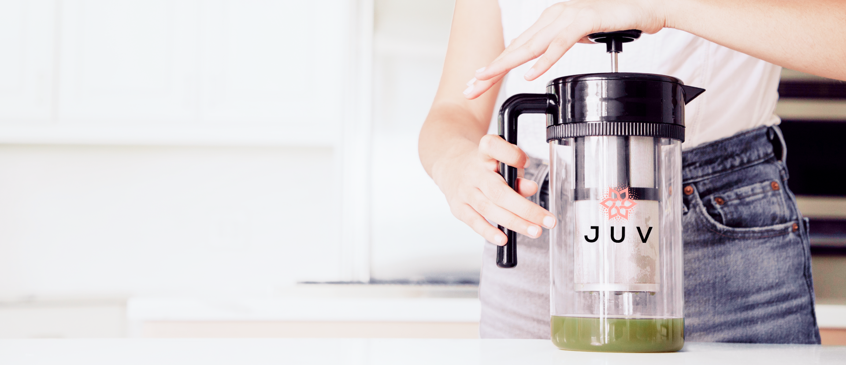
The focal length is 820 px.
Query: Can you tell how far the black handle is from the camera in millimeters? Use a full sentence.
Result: By my estimate, the black handle is 702 mm from the camera.
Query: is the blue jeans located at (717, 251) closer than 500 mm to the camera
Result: No
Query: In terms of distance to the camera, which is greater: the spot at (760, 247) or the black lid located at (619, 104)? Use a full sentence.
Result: Between the spot at (760, 247) and the black lid located at (619, 104), the more distant from the lens is the spot at (760, 247).
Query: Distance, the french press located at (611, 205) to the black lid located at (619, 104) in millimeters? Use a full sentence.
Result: Going straight from the french press located at (611, 205) to the black lid located at (619, 104) covers 80 mm.
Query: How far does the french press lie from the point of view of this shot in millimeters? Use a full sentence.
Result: The depth at the french press is 655 mm.
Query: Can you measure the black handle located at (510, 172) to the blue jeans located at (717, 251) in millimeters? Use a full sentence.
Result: The direct distance between the black handle located at (510, 172) and the blue jeans located at (717, 251) works out to 356 mm.
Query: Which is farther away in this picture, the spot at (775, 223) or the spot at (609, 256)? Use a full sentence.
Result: Of the spot at (775, 223) and the spot at (609, 256), the one farther from the camera is the spot at (775, 223).
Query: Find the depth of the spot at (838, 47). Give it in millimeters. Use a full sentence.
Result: The estimated depth of the spot at (838, 47) from the camera is 688 mm.
